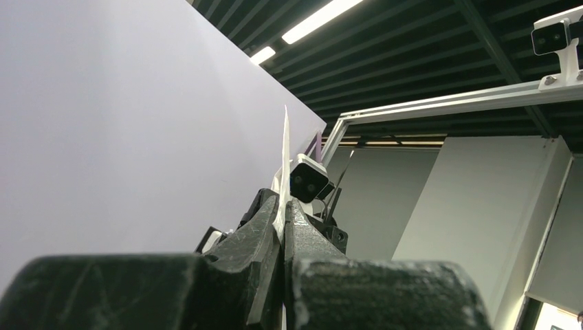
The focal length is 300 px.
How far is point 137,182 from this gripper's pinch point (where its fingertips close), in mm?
742

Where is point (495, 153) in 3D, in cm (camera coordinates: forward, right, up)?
(246.3, 166.5, 12.3)

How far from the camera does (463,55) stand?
202.7 centimetres

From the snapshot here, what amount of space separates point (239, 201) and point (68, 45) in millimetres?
579

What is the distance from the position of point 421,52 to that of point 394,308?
2.52 meters

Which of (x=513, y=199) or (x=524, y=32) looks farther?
(x=513, y=199)

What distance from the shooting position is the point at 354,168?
3920 millimetres

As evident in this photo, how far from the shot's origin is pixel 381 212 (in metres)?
3.22

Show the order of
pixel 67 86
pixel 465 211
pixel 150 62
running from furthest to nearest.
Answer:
1. pixel 465 211
2. pixel 150 62
3. pixel 67 86

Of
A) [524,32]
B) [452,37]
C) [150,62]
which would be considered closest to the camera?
[150,62]

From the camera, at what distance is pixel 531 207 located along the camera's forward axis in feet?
6.86

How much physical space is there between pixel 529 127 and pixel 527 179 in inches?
16.93

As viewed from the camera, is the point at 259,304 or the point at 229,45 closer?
the point at 259,304

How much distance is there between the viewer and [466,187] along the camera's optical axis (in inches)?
98.38

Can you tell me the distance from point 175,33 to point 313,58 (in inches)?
91.34

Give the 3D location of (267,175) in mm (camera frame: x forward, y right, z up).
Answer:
(984, -91, -24)

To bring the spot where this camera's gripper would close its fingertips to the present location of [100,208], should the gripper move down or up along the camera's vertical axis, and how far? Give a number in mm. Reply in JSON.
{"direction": "down", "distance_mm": 82}

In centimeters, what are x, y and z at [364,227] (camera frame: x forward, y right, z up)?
(328.4, 76.2, -64.8)

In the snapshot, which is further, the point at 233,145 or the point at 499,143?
the point at 499,143

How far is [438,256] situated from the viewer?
93.08 inches

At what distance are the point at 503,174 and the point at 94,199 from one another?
2.67 metres

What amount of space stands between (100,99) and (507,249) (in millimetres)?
2481

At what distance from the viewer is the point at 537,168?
85.98 inches

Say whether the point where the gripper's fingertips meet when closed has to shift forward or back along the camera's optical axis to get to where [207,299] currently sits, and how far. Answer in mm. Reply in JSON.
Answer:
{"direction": "back", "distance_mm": 108}

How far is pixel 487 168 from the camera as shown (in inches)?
96.61

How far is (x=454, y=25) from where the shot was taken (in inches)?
72.77

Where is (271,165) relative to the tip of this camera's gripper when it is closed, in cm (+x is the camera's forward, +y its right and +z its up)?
(83.9, -7.6, 2.6)
